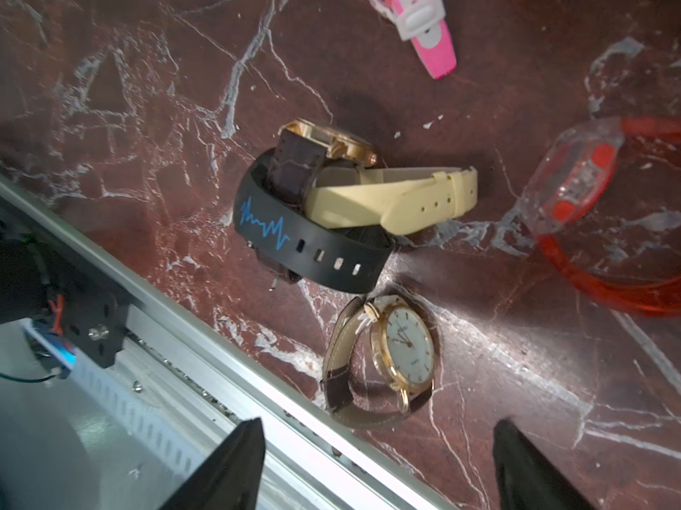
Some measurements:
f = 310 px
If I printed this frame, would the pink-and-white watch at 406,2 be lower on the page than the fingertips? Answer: No.
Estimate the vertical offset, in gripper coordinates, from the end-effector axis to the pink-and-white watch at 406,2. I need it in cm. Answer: Up: 11 cm.
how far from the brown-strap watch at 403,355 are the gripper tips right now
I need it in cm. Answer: 5 cm.
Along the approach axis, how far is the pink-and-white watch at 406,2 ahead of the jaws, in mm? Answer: 81 mm.
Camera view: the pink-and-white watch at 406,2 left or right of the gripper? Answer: Right.
